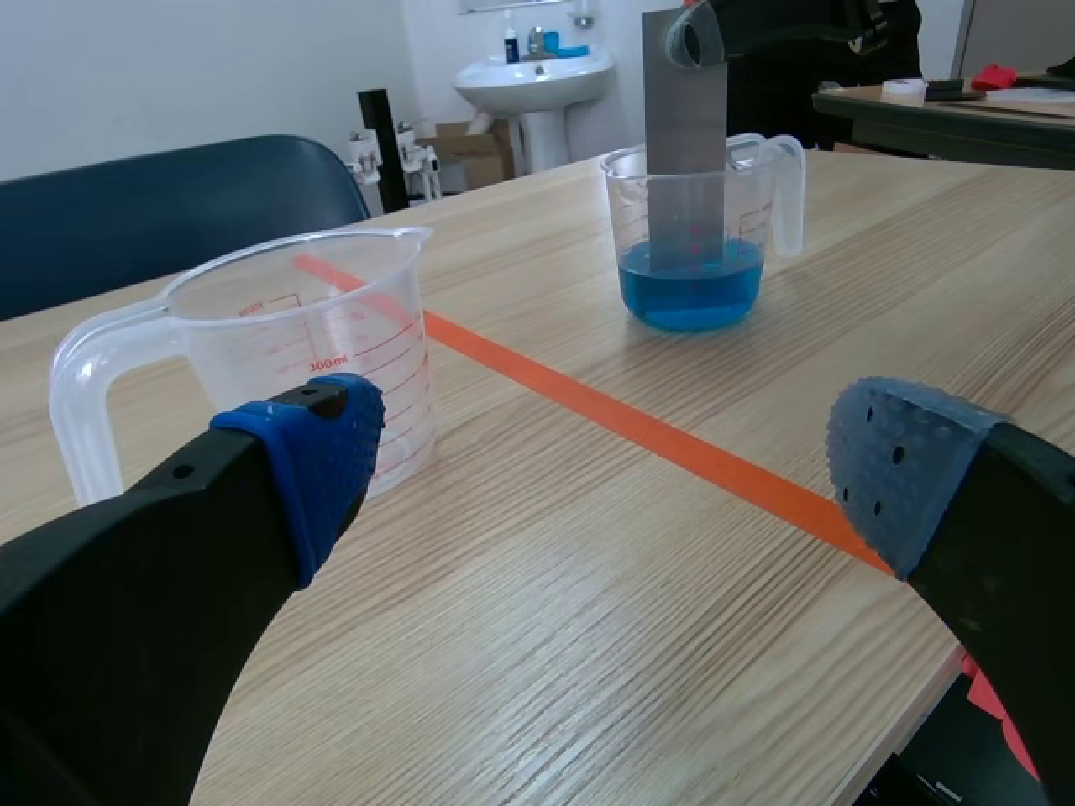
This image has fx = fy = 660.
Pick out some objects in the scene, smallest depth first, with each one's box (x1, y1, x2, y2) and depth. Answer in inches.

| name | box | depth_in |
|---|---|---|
| clear plastic measuring cup | [50, 228, 435, 505] | 7.7 |
| orange tape strip | [296, 255, 892, 574] | 8.8 |
| gray metal strip | [643, 3, 727, 270] | 11.7 |
| clear plastic measuring cup | [601, 134, 806, 331] | 12.9 |
| dark blue chair | [0, 136, 368, 321] | 25.2 |
| red cloth | [971, 64, 1018, 91] | 35.9 |
| white pedestal sink | [455, 47, 615, 173] | 90.1 |
| soap bottle | [504, 10, 521, 64] | 94.7 |
| cardboard box | [418, 121, 516, 190] | 98.3 |

